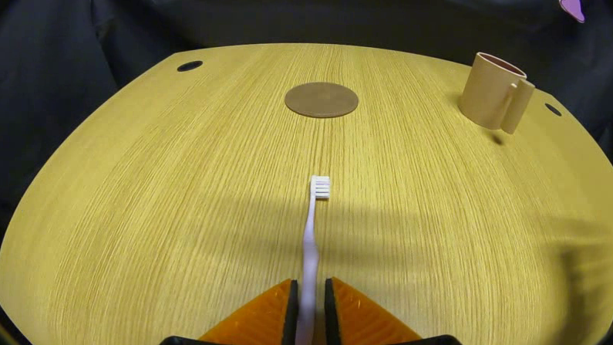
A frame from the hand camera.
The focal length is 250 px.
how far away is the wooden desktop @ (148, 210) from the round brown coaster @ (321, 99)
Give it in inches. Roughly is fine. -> 9 inches
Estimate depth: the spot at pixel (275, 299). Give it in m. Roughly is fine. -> 0.11 meters
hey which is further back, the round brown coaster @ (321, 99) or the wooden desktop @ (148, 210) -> the round brown coaster
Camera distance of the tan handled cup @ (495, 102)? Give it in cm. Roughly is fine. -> 22 centimeters
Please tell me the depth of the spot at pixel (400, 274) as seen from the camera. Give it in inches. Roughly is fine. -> 6 inches
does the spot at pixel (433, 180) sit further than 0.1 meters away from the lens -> yes
